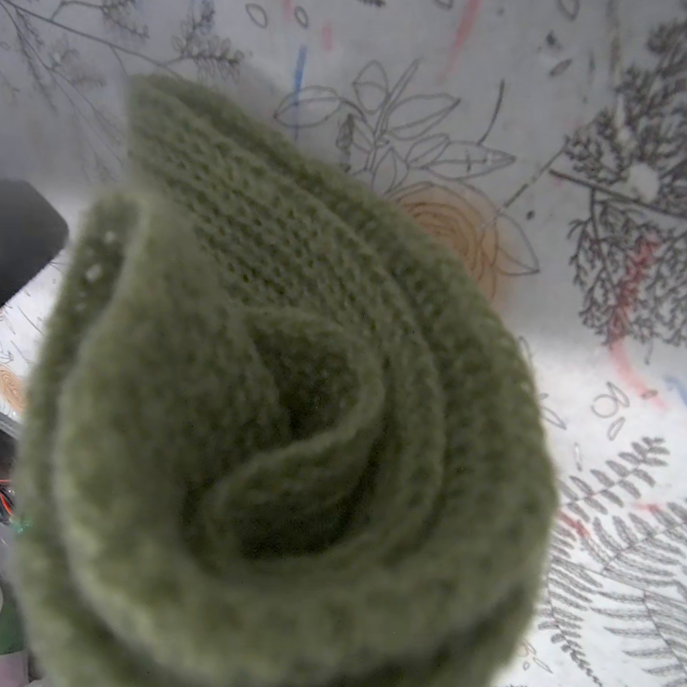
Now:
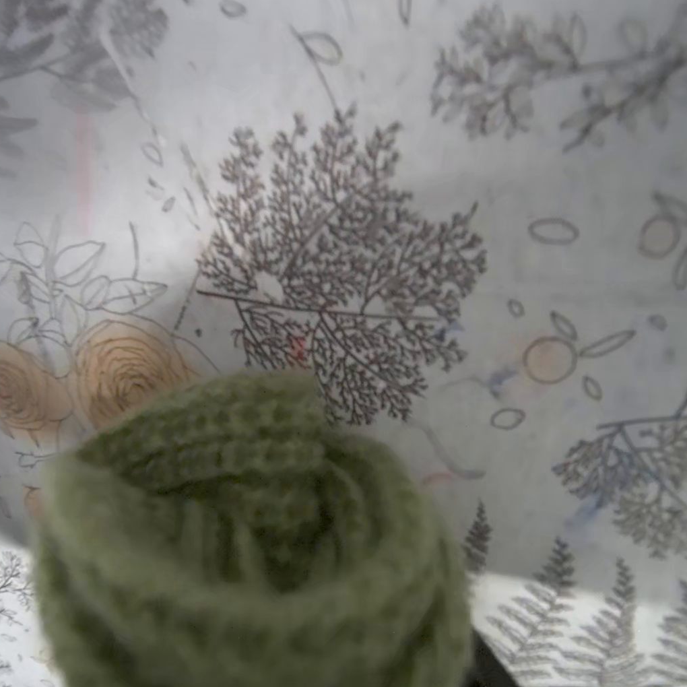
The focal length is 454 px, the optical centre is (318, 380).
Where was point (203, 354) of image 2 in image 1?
[525, 238]
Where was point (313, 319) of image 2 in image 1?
[681, 227]
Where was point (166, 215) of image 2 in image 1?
[550, 80]
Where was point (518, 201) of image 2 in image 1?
out of view
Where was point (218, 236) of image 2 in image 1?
[606, 114]
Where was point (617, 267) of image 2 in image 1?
out of view
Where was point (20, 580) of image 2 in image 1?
hidden
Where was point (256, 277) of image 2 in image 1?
[633, 168]
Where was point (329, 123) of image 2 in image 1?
out of view
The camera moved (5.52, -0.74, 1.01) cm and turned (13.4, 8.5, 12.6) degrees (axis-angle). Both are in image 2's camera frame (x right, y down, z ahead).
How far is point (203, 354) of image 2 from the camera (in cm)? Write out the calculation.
Match in image 1: (525, 238)
Lens distortion: small, but non-square pixels can throw off triangulation
Depth ≈ 10.9 cm
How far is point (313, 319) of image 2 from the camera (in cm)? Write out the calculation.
Match in image 1: (681, 227)
Lens distortion: small, but non-square pixels can throw off triangulation
Depth ≈ 9.8 cm
